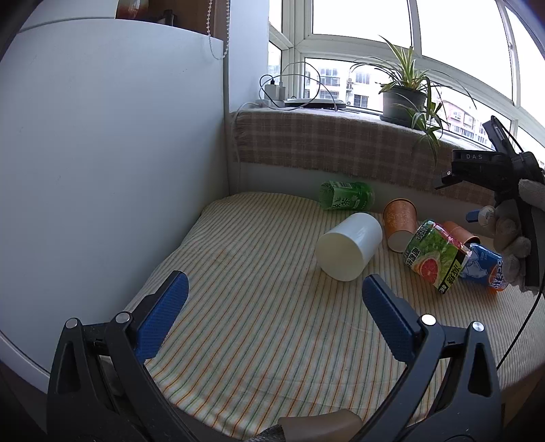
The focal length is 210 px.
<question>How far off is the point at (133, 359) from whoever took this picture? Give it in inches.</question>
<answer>1.7 inches.</answer>
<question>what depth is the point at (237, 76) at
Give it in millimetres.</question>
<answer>457 millimetres.</answer>
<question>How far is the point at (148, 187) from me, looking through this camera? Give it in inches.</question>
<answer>11.6 inches.</answer>
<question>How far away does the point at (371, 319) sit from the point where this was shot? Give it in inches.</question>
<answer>8.3 inches.</answer>
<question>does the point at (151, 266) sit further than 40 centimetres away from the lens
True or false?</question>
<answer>False.</answer>
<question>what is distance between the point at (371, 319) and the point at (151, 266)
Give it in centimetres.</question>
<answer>35.4 centimetres.</answer>
